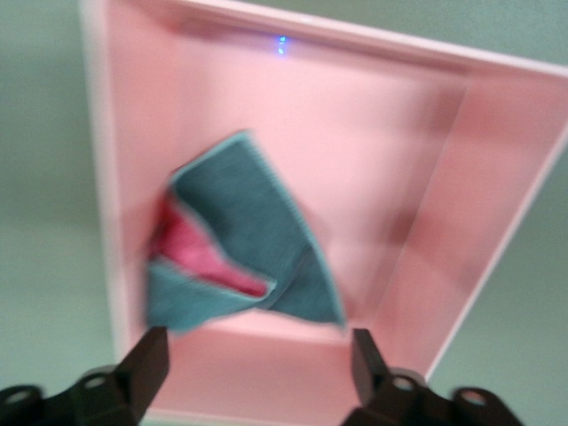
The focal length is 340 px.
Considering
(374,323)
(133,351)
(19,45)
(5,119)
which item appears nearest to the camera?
(133,351)

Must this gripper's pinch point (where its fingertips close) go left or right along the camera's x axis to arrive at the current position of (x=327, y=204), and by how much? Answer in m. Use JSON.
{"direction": "right", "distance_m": 0.048}

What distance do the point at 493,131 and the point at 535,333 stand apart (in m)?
0.28

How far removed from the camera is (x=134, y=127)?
20.9 cm

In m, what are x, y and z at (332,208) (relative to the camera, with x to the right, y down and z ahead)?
(0.041, -0.006, 0.309)

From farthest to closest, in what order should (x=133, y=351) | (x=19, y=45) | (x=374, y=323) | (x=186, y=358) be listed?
(x=374, y=323) → (x=186, y=358) → (x=19, y=45) → (x=133, y=351)

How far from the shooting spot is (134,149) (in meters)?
0.22

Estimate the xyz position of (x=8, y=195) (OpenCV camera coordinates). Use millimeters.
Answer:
(-248, -17, 303)

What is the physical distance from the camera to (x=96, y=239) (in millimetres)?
326

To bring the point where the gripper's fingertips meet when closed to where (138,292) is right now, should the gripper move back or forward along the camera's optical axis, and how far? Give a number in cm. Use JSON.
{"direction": "forward", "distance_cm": 10.7}

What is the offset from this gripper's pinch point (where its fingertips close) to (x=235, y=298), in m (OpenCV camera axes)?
(-0.032, 0.011, 0.123)

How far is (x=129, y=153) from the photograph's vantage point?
0.685 feet

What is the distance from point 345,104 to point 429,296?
0.17m

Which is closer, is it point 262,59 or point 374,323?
point 262,59

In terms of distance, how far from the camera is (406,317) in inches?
12.14

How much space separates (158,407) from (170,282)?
0.12m

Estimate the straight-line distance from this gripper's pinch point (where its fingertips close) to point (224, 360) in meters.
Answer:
0.21

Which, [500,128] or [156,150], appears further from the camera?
[156,150]

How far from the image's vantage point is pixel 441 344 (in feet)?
0.83

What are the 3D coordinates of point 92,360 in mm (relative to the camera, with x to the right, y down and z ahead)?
(-231, 175, 406)

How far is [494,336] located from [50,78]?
0.50 meters

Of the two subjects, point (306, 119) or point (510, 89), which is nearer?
point (510, 89)

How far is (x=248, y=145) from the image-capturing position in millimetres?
280

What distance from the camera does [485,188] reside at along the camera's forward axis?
22.8 centimetres

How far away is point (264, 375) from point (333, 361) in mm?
79

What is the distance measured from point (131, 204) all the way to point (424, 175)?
0.23 metres

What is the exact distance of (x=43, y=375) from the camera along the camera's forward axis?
0.42 metres
